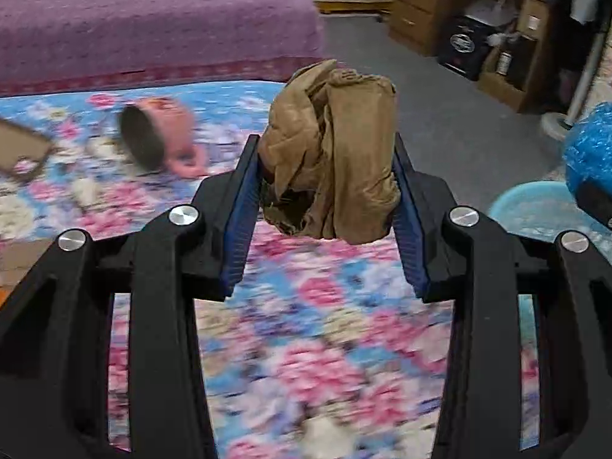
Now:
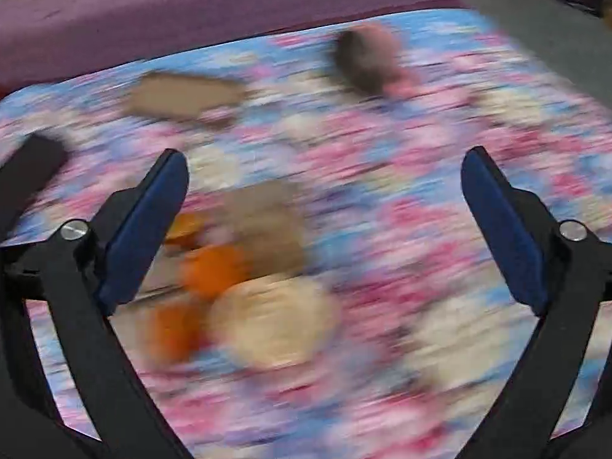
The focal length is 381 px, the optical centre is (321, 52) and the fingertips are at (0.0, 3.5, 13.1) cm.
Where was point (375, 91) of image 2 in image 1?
[156, 167]
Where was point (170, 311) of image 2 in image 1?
out of view
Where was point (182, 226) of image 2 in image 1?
out of view
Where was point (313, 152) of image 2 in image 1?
[88, 218]
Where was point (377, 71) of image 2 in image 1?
[161, 147]
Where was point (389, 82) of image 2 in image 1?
[175, 159]
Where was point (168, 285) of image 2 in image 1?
out of view
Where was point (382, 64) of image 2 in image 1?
[169, 141]
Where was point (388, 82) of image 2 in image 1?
[173, 158]
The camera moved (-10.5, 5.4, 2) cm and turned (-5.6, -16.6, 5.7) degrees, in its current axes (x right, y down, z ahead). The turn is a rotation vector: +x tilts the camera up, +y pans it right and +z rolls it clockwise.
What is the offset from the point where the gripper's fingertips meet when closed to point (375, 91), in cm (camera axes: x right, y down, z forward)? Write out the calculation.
Same point in image 1: (156, 167)
Lens distortion: too large to triangulate
Depth ~ 38.9 cm
Right of the camera = (x - centre x) * depth / focal length = (375 - 321) * 38.9 / 381 = 5.5 cm
Down from the camera = (y - centre y) * depth / focal length = (91 - 52) * 38.9 / 381 = 4.0 cm
Offset = (right, down, depth) - fingertips = (5.5, 4.0, 38.9) - (0.0, 3.5, 13.1) = (5.5, 0.5, 25.8) cm
Is that point where the fingertips would close? no
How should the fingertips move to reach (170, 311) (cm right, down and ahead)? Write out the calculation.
Same point in image 1: out of view, so can't triangulate
Depth ~ 17.2 cm
Right of the camera ~ -8.9 cm
Down from the camera ~ 15.2 cm
Offset = (right, down, depth) - fingertips = (-8.9, 15.2, 17.2) - (0.0, 3.5, 13.1) = (-8.9, 11.7, 4.1) cm
Is that point where the fingertips would close? no
